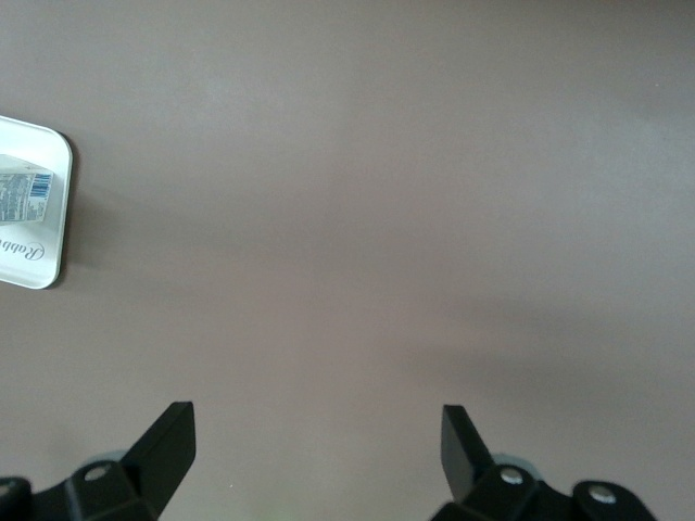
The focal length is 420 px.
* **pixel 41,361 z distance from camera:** 62 cm
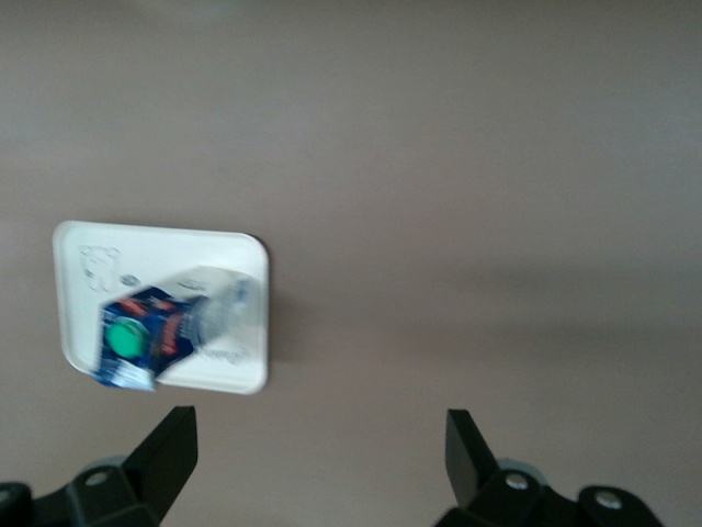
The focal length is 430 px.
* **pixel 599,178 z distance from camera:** 47 cm
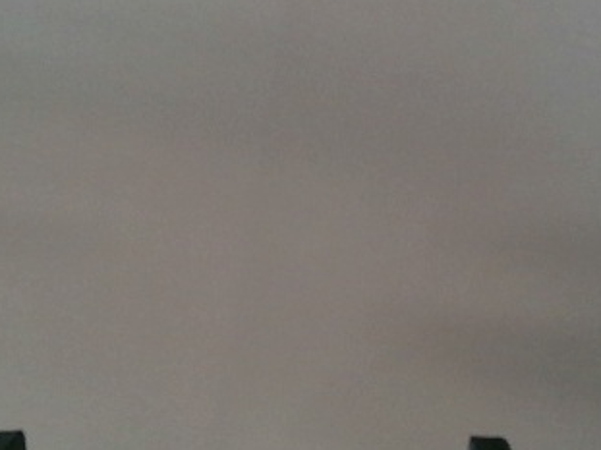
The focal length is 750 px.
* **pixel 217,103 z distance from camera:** 55 cm
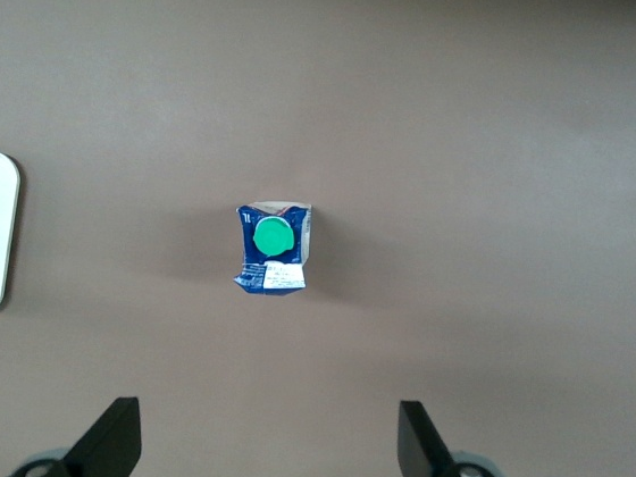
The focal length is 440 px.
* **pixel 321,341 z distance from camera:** 59 cm
